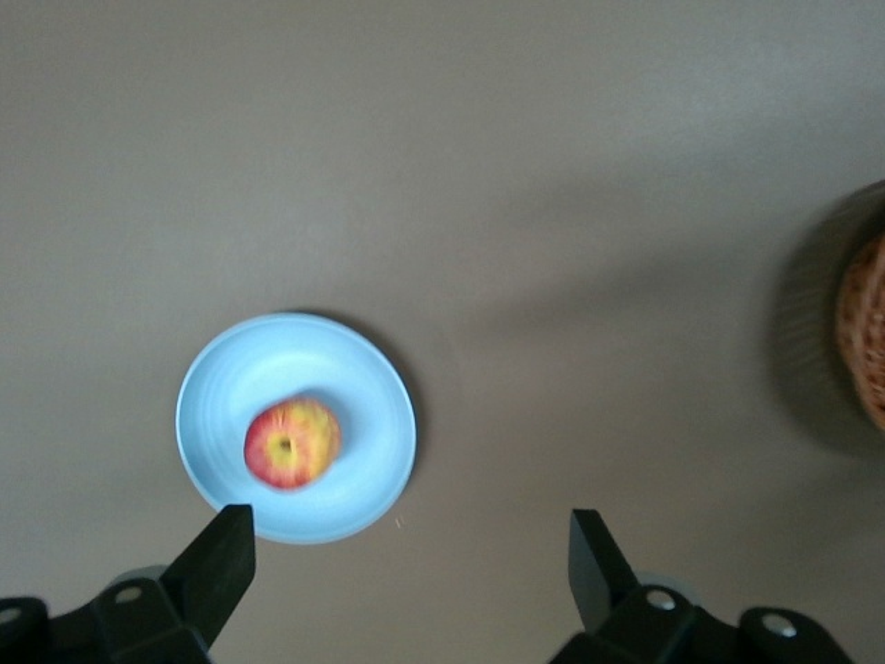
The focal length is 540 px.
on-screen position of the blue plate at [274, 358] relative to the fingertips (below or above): above
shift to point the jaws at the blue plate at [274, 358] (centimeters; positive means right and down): -13.3, -2.0
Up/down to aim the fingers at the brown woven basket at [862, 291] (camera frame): up
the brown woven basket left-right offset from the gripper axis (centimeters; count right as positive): 31.0
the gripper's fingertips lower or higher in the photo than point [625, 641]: higher
